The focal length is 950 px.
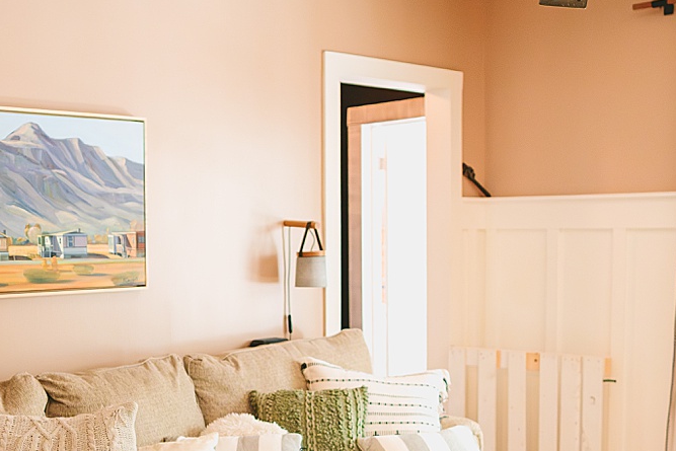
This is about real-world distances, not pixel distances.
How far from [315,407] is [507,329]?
1808 mm

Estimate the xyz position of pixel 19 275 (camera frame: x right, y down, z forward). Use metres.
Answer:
(-1.13, 0.18, 3.31)

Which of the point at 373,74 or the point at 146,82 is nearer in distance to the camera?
the point at 146,82

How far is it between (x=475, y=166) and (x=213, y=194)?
1.74 meters

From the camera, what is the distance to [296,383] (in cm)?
369

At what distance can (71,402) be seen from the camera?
10.00 ft

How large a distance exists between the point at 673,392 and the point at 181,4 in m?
2.72

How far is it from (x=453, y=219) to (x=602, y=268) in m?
0.82

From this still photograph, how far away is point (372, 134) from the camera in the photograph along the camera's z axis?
19.8 ft

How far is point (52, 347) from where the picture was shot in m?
3.44

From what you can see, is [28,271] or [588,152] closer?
[28,271]

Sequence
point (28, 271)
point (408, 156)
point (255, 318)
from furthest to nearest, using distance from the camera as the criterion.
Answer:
point (408, 156) > point (255, 318) > point (28, 271)

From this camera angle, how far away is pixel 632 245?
4519mm

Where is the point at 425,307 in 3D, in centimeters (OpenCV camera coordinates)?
(51, 49, 561)

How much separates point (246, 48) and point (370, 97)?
6.69ft

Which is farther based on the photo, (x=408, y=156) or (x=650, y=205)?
(x=408, y=156)

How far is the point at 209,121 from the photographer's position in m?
3.96

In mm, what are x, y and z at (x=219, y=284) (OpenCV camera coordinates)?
(-501, 249, 3981)

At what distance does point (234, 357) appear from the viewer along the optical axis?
11.9 ft

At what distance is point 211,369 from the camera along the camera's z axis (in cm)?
350

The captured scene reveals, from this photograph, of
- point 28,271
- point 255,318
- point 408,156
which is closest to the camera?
point 28,271

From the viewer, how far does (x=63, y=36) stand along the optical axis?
11.5ft

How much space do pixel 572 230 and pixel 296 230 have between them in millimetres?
1396
